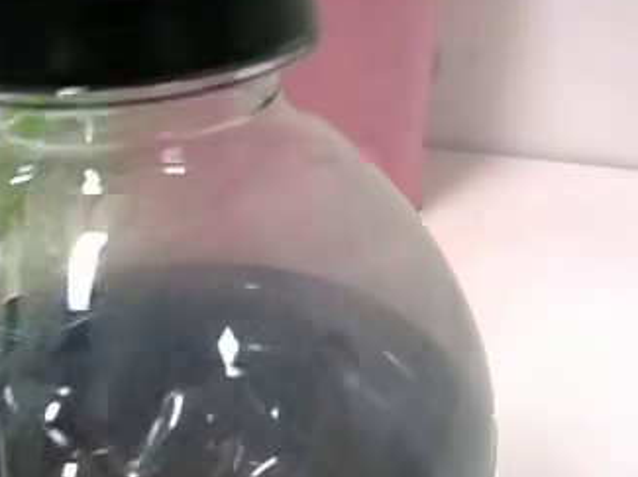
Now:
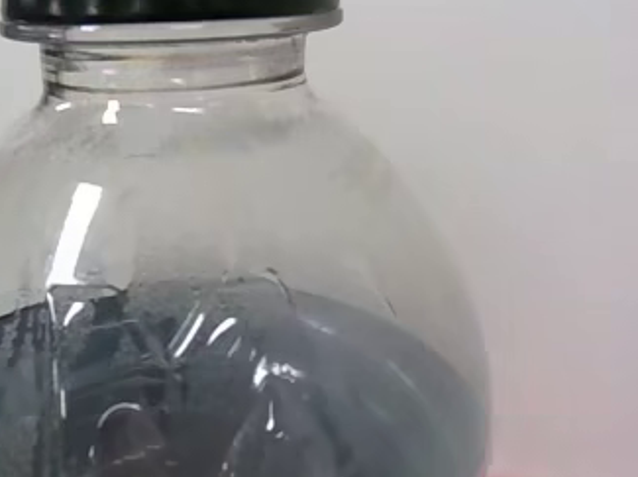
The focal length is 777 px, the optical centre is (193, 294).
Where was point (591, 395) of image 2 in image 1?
out of view
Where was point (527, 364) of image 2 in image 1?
out of view
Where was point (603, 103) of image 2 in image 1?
out of view
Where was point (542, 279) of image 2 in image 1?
out of view
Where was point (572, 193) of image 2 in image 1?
out of view
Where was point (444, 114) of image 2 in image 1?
out of view
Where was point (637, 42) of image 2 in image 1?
out of view
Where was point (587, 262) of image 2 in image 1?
out of view
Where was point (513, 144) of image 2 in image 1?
out of view
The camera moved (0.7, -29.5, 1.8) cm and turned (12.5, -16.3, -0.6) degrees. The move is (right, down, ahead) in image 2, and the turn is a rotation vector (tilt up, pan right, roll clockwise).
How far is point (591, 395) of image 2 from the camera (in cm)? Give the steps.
Same point in image 1: out of view, so can't triangulate
Depth: about 32.1 cm
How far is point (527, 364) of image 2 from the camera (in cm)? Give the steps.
Same point in image 1: out of view, so can't triangulate
Depth: about 33.5 cm
